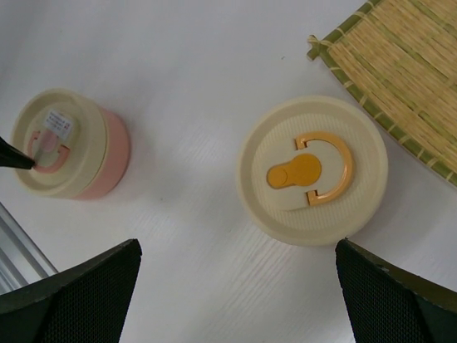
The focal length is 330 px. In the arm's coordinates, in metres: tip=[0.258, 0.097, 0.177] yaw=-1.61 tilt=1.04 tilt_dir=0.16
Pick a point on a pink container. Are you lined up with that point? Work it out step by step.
Pink container: at (87, 159)
Where the gripper would land, going straight down: (293, 247)
Gap right in the image: about -0.193 m
Gap up in the image: about 0.084 m
Image right, in the arm's axes = (cos(yaw), sin(yaw)) = (cos(-1.61), sin(-1.61)) = (-0.039, -0.999)
Image up, in the arm's axes = (-sin(yaw), cos(yaw)) = (0.999, -0.039)
Move = gap right * image right + gap up * image up = -0.193 * (-0.039, -0.999) + 0.084 * (0.999, -0.039) = (0.091, 0.190) m
New position = tip + move = (0.258, 0.097) + (0.091, 0.190) = (0.349, 0.287) m
Length of the move = sqrt(0.091^2 + 0.190^2) = 0.211 m
Lined up (within 0.02 m)? 0.211 >= 0.02, so no
